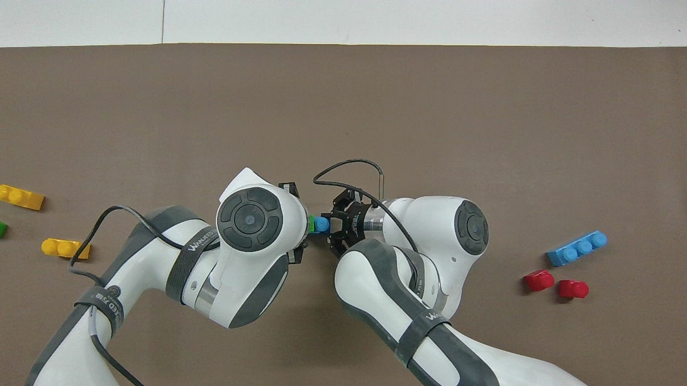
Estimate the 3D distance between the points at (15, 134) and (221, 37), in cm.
46.6
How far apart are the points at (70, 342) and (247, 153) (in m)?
0.544
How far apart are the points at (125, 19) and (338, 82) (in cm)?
47.4
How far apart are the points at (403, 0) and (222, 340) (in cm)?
79.6
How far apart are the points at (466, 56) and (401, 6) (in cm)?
17.7
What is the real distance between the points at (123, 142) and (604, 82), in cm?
99.4
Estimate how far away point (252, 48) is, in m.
0.898
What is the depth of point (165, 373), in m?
0.818
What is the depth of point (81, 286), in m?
0.843
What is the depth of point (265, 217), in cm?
45.7
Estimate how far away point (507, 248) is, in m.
0.852
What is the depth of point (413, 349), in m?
0.445
